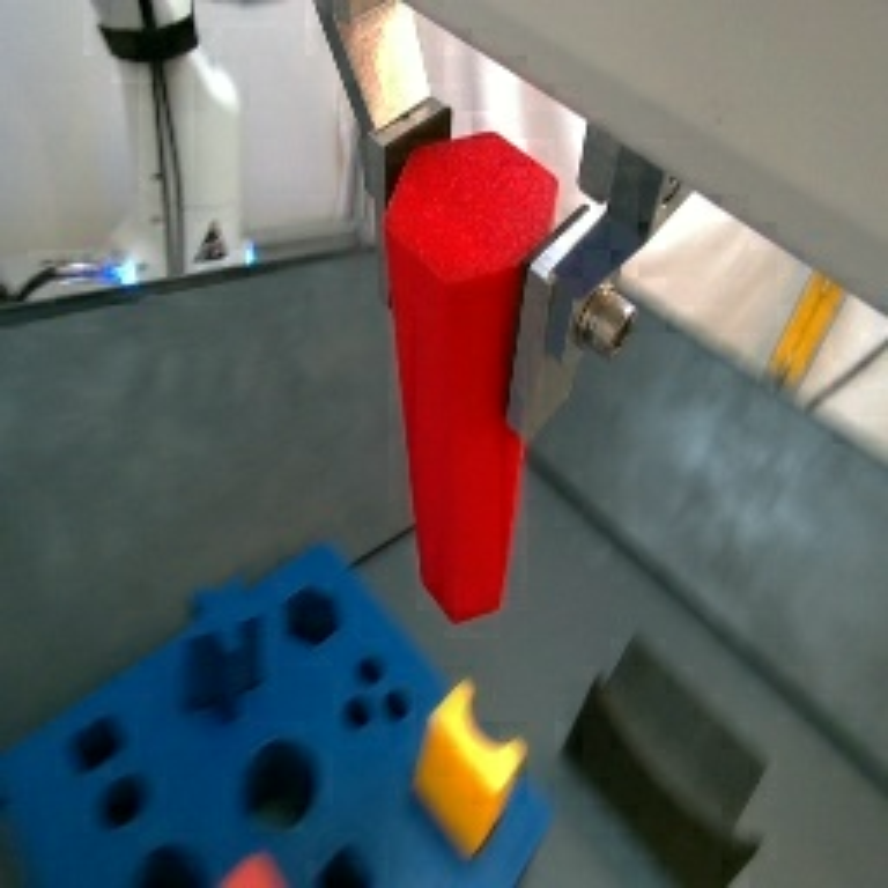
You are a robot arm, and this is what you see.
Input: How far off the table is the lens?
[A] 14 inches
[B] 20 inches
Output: A
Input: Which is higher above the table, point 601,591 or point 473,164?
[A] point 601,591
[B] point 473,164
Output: B
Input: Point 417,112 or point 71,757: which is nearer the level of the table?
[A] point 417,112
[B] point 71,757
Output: B
